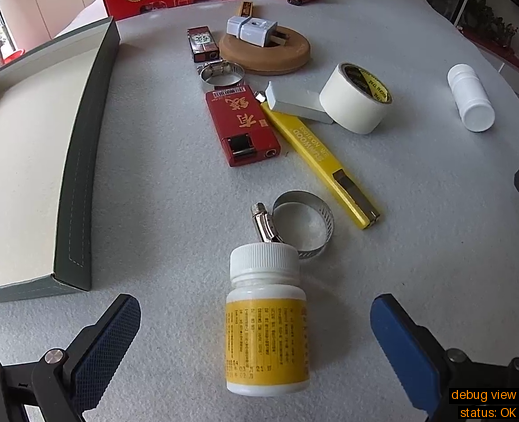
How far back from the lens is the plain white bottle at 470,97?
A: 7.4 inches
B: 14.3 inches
A
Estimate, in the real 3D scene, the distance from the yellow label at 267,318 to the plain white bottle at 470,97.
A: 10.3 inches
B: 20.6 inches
A
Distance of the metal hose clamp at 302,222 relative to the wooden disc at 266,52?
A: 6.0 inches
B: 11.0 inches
A
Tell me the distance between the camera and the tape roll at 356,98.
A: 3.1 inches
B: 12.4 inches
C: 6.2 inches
C
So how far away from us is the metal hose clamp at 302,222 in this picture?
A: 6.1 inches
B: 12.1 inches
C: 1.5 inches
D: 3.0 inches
A
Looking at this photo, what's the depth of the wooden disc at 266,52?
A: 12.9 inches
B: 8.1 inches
B
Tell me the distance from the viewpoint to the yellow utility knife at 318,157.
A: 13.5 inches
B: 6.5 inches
B
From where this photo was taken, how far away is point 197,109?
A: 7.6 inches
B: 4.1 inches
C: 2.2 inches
A
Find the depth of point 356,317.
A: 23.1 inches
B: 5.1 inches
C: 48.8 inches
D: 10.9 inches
B
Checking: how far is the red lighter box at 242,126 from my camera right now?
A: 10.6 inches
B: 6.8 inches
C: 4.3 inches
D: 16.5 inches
B
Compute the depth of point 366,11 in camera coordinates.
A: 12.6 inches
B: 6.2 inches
A
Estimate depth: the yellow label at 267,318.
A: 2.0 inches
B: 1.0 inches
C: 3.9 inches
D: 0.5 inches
C
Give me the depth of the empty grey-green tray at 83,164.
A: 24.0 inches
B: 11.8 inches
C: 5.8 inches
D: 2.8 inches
C
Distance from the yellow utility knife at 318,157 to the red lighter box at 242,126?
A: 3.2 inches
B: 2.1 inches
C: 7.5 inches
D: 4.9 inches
B
